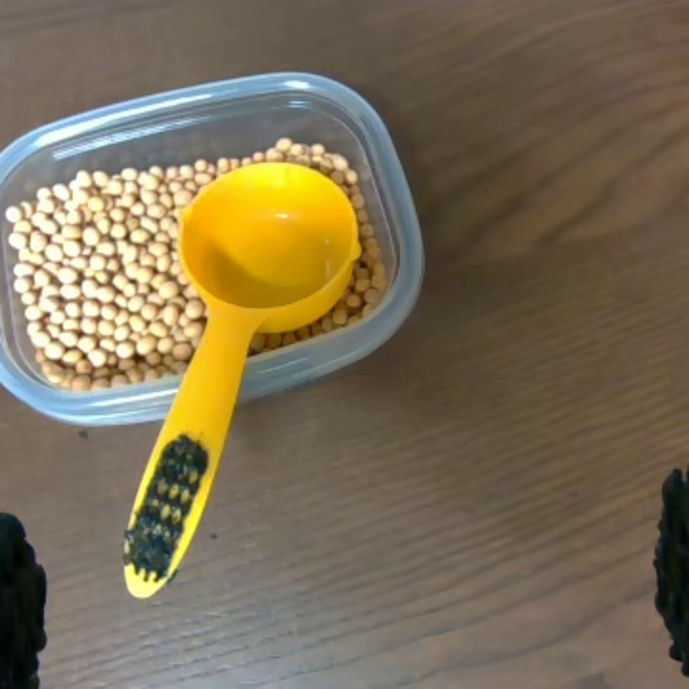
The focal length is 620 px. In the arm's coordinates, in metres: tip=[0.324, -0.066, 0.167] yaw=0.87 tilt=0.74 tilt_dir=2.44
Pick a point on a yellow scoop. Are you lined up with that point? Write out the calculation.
Yellow scoop: at (266, 242)
Going straight down, the gripper lands at: (326, 553)
Gap right in the image ≈ -0.024 m
Gap up in the image ≈ 0.117 m
Image right, in the arm's axes = (cos(yaw), sin(yaw)) = (cos(0.87), sin(0.87)) = (0.645, 0.764)
Image up, in the arm's axes = (-sin(yaw), cos(yaw)) = (-0.764, 0.645)
Move = gap right × image right + gap up × image up = -0.024 × (0.645, 0.764) + 0.117 × (-0.764, 0.645) = (-0.105, 0.057) m
Target = tip + move = (0.324, -0.066) + (-0.105, 0.057) = (0.219, -0.009) m
Length of the move = √((-0.105)² + 0.057²) = 0.119 m
Lined up (within 0.02 m)? 0.119 ≥ 0.02, so no
